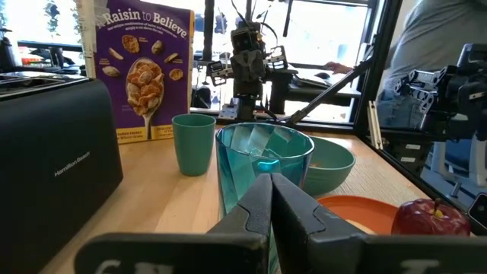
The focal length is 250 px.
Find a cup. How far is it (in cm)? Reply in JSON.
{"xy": [192, 147], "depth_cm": 43.0}
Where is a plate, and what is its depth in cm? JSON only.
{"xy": [361, 209], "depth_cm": 36.3}
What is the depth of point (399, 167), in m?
0.568
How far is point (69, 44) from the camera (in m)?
3.142
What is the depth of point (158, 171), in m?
0.466
